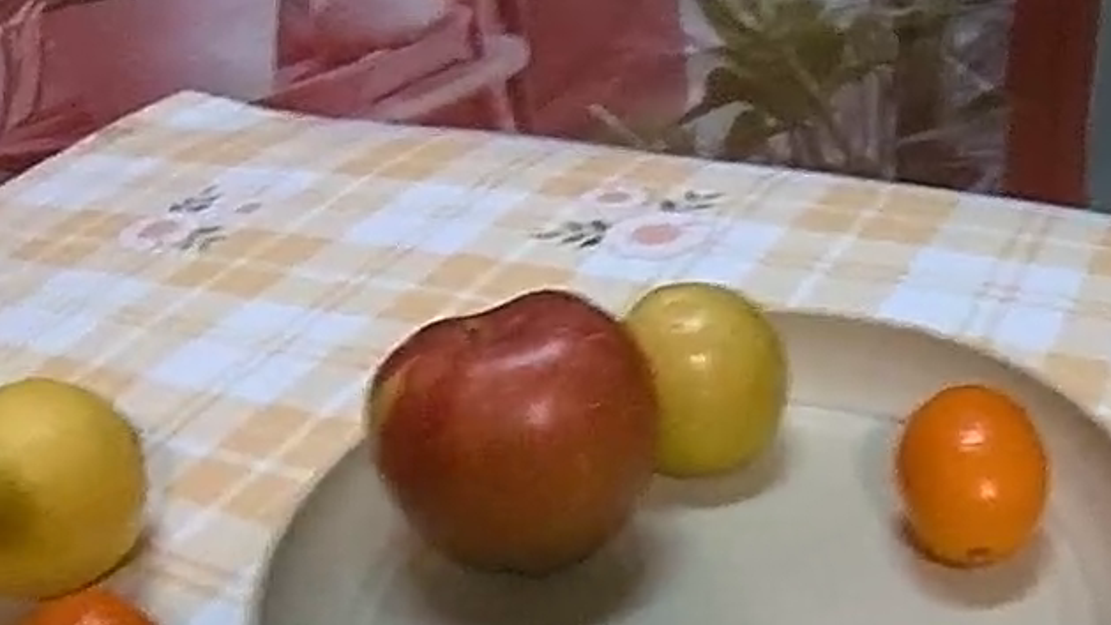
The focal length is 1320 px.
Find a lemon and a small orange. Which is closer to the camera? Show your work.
Lemon: at (30, 482), depth ≈ 30.4 cm
Small orange: at (972, 477), depth ≈ 27.3 cm
Comparison: 27.3 < 30.4
Answer: small orange
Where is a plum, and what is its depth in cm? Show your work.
Position in the image: (709, 376)
Endpoints: (693, 283), (734, 475)
Size in the image = √((734 - 693)² + (475 - 283)²) = 196 px
True size ≈ 4.7 cm
Distance from the camera = focal length × true size / size in the image = 1320 × 4.7 / 196 = 31.7 cm
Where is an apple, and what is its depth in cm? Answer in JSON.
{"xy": [518, 429], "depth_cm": 27.3}
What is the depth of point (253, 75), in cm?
74.3
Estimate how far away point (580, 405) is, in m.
0.28
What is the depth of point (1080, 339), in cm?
36.6
